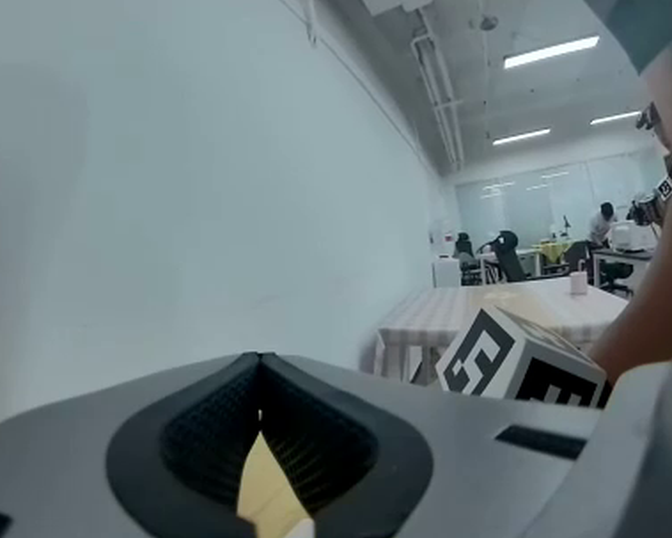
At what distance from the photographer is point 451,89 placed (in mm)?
2875

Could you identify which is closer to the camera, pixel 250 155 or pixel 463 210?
pixel 250 155

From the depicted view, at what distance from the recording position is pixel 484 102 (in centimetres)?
450.4

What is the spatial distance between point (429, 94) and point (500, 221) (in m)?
4.70

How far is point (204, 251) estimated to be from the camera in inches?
19.25

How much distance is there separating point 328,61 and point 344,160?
580 mm

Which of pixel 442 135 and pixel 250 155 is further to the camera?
pixel 442 135

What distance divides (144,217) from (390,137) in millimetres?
2153

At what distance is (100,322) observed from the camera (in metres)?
0.31

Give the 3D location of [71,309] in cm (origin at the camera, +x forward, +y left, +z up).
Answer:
(26.6, 36.5, -7.8)

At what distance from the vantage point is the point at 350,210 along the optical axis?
1.16 meters

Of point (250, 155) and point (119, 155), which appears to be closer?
point (119, 155)

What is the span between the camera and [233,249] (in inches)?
22.05

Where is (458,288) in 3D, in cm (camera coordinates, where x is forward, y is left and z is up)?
(189.1, -84.3, -14.7)

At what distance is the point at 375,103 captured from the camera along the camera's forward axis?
182.7cm

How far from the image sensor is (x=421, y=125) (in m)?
4.32

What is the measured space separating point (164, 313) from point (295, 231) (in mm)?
458

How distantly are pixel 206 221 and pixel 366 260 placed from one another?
0.89 meters

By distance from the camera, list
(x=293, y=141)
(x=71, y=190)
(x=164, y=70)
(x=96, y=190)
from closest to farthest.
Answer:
(x=71, y=190) → (x=96, y=190) → (x=164, y=70) → (x=293, y=141)

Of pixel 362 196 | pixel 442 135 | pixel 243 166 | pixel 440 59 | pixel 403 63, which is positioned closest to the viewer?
pixel 243 166

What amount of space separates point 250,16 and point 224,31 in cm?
20.8

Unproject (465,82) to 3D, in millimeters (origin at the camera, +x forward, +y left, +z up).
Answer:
(3872, -2375, 2967)

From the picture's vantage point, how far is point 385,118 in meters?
2.06
